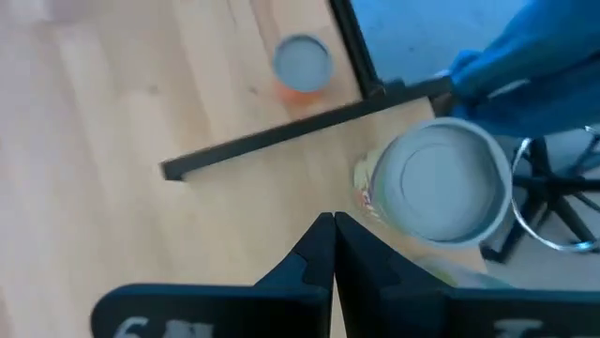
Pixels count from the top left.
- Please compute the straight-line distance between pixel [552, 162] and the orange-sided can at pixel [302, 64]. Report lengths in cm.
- around 128.8 cm
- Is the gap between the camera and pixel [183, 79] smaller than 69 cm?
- yep
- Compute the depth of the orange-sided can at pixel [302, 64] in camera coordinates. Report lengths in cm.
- around 32.8 cm
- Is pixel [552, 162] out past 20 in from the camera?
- yep
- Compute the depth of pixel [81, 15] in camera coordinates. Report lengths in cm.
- around 36.7 cm
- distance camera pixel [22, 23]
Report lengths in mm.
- around 362 mm
